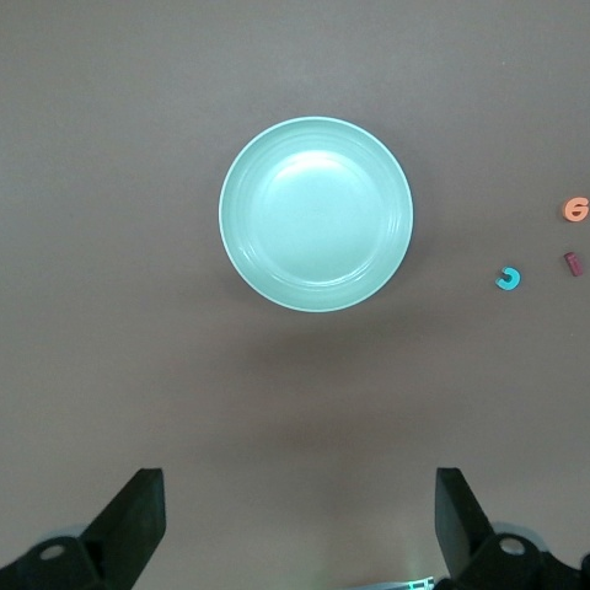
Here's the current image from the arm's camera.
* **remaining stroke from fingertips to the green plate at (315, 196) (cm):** 35
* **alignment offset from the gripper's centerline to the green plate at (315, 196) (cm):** left: 1 / up: 14
